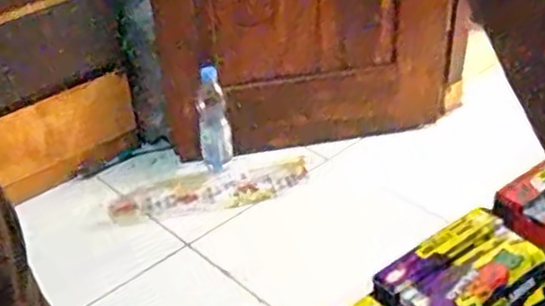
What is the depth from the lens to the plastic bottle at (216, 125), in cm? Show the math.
Edge pixels: (207, 64), (219, 172)
Real size parallel to the image plane ≈ 23.0 cm
Size in the image = √((219 - 207)² + (172 - 64)²) = 109 px
Focal length ≈ 710 px
Distance = focal length · real size / size in the image = 710 · 23.0 / 109 = 149.8 cm
